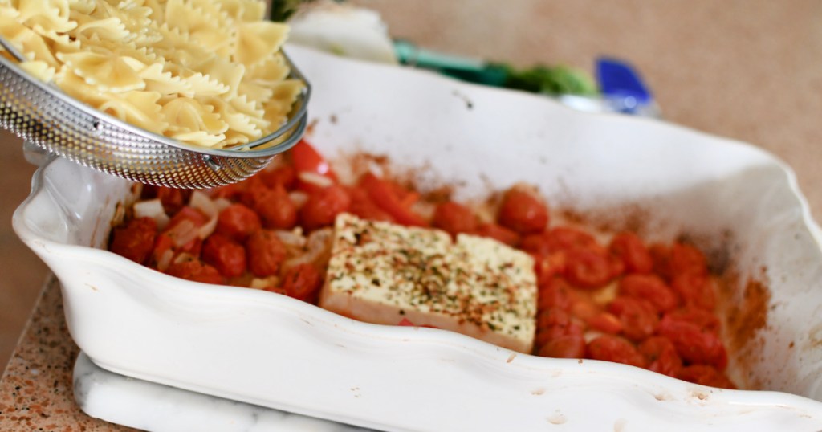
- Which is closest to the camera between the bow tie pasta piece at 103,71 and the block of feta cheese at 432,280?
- Going with the bow tie pasta piece.
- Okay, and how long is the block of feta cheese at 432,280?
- It's 9 cm long.
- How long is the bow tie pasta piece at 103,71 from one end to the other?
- Estimated 3 cm.
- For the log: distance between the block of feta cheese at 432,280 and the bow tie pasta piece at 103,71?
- ~17 cm
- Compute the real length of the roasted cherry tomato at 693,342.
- Estimated 4 cm.
